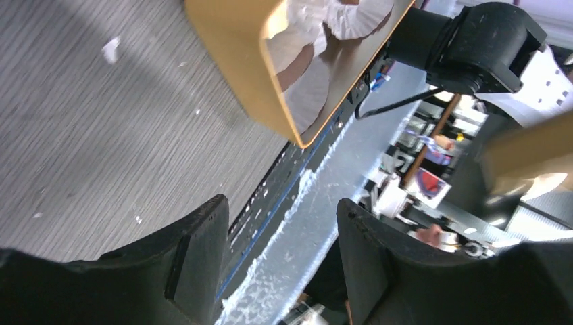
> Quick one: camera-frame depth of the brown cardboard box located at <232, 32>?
5.1 inches.
